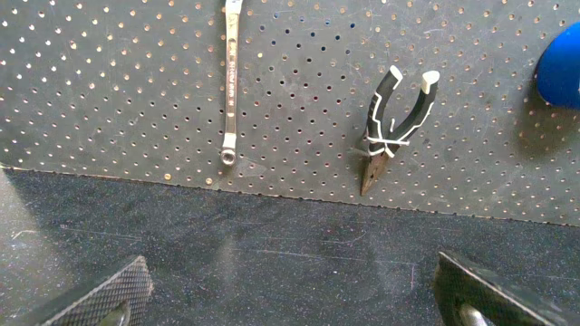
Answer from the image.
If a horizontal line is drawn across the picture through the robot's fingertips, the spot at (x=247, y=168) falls above it.
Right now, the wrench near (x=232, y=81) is 10.0 inches from the gripper tips.
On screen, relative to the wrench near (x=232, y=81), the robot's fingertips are lower.
